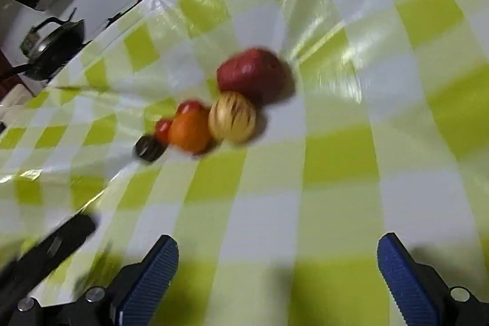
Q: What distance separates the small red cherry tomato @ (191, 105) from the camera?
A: around 29.6 cm
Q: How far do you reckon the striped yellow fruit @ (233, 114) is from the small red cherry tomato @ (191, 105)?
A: around 8.3 cm
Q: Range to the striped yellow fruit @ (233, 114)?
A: around 24.1 cm
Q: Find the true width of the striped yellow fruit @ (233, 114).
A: around 4.5 cm
